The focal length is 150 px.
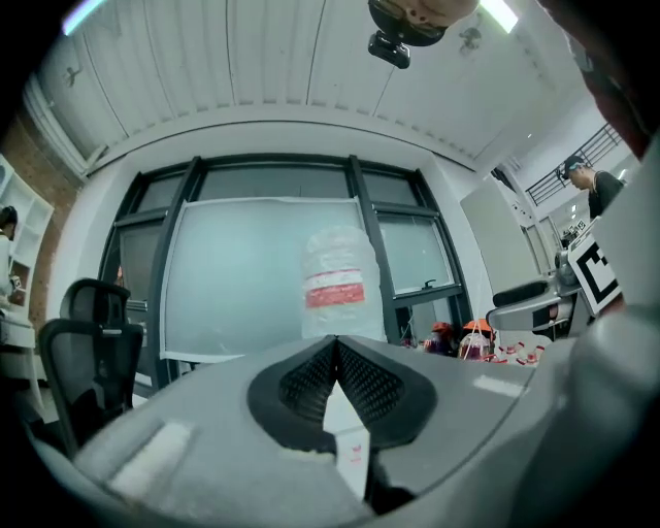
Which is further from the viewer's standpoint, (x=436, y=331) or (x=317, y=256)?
(x=436, y=331)

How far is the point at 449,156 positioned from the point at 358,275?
2.32 meters

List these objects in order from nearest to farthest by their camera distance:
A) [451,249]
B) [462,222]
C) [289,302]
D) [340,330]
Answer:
[340,330] → [289,302] → [462,222] → [451,249]

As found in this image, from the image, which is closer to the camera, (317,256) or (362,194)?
(317,256)

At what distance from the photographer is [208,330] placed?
0.82 meters

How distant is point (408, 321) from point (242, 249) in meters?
1.69

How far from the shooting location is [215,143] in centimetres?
108.3

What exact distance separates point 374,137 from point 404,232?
1012 mm

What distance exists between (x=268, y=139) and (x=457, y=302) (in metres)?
2.40

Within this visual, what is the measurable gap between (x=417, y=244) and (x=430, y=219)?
40.0 centimetres

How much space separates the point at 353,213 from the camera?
1.33 metres

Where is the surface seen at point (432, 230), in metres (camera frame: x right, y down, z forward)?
(1.086, -0.307, 1.454)

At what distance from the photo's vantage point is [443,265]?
1.34m

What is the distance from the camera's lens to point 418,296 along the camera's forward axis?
1105mm

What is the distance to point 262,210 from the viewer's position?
1172 mm

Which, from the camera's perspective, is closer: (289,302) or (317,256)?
(317,256)

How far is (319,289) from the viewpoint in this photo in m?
0.45

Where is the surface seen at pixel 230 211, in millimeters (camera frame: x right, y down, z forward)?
(-808, -388, 1114)

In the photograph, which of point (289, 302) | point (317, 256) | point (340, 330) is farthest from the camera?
point (289, 302)

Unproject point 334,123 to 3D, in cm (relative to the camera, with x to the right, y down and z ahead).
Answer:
(4.7, -128.8, 118.8)

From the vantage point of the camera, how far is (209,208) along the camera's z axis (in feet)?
3.56

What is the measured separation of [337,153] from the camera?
1455 mm

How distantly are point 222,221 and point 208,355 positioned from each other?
98.8 cm
